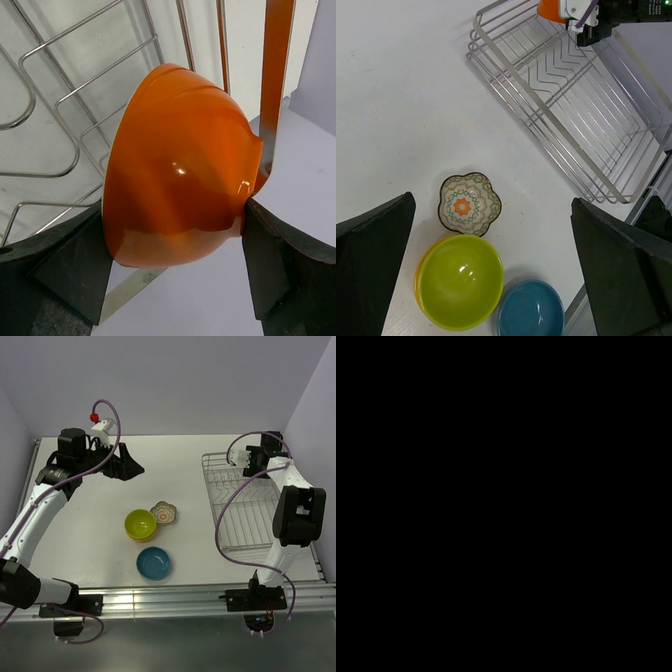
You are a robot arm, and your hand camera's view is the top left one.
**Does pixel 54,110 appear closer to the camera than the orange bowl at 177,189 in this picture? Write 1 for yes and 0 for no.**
0

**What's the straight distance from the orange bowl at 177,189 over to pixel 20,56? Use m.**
Straight line: 0.122m.

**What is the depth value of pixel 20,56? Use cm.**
Estimated at 15.9cm.

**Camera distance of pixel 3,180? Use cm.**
Roughly 20.6cm.

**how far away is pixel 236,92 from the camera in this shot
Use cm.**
That's 29.6cm.

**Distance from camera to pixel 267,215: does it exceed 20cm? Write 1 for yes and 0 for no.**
0

